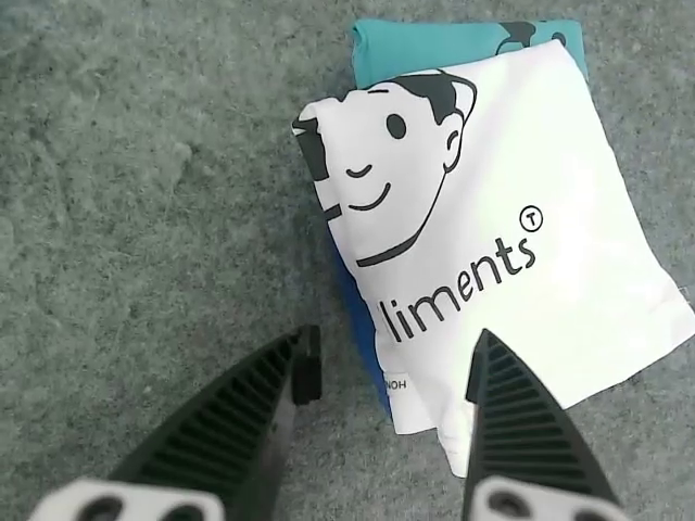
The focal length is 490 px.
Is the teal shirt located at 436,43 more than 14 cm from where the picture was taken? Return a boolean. True
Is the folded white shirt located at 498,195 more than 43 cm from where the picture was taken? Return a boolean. False
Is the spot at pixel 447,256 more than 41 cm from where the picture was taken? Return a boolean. False
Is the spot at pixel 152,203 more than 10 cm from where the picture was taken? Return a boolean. True
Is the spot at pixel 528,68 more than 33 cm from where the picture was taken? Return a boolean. False
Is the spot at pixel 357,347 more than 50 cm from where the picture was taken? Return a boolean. False
